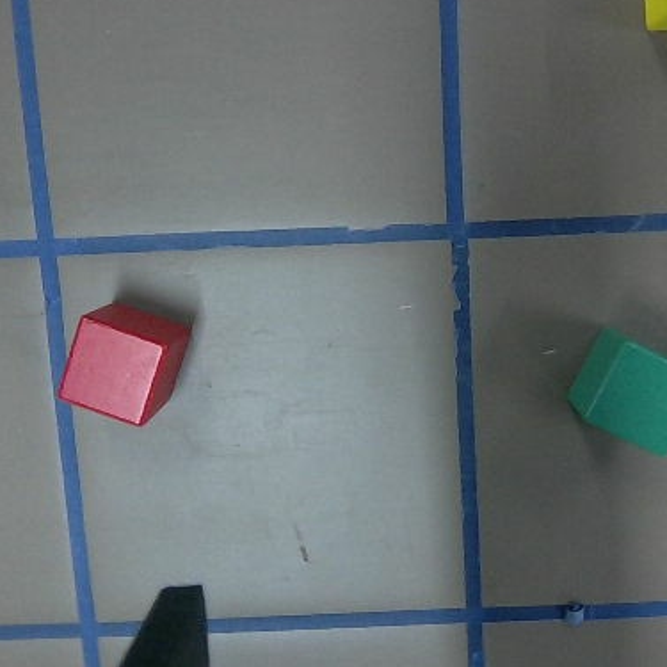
### Picture this frame reflected across its horizontal center line. On which side of the green block near (634,393), left or right, does the red block near (127,353) land?
left

### Putting the red block near (127,353) and the green block near (634,393) in a lunchbox without changing their sideways order in the image, on which side does the red block near (127,353) end up: left or right?
left

